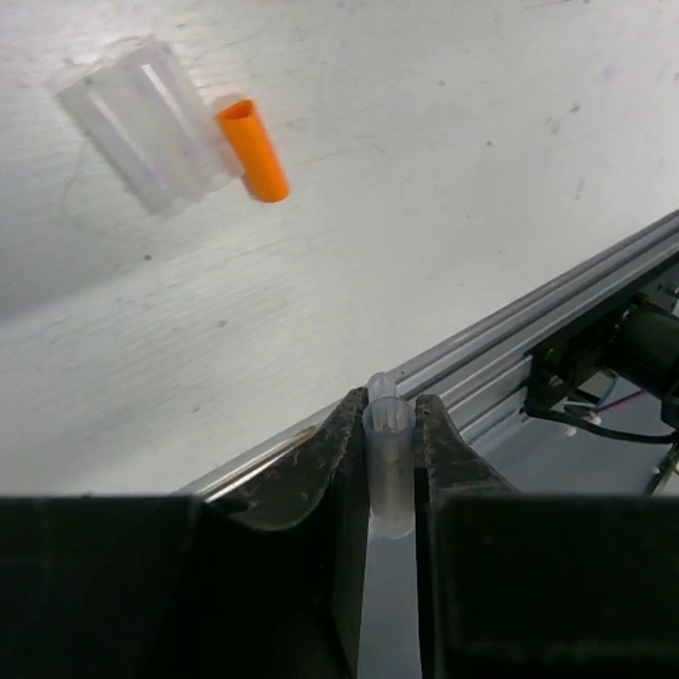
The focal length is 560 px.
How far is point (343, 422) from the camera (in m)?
0.120
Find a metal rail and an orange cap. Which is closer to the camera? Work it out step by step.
Metal rail: at (598, 274), depth ≈ 39.6 cm
Orange cap: at (251, 148), depth ≈ 17.0 cm
Compare the depths: 17.0 < 39.6
Closer: orange cap
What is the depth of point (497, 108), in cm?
24.6
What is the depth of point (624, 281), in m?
0.430
